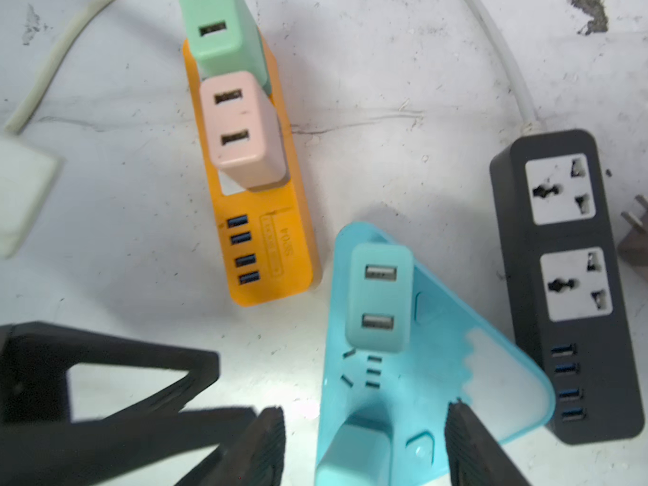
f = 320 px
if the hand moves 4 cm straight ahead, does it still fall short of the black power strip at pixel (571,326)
Yes.
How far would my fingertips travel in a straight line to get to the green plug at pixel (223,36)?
Approx. 15.7 cm.
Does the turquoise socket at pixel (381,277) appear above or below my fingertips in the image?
Above.
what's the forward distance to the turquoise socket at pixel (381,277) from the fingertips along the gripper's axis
Approx. 4.6 cm.
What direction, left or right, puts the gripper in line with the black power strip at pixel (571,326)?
Right.
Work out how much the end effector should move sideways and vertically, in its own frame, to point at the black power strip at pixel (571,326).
Right by 11.5 cm, then down by 3.0 cm.
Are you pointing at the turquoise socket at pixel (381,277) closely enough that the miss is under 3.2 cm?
Yes.
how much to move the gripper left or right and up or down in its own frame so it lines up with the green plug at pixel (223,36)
Left by 6.0 cm, then up by 9.9 cm.
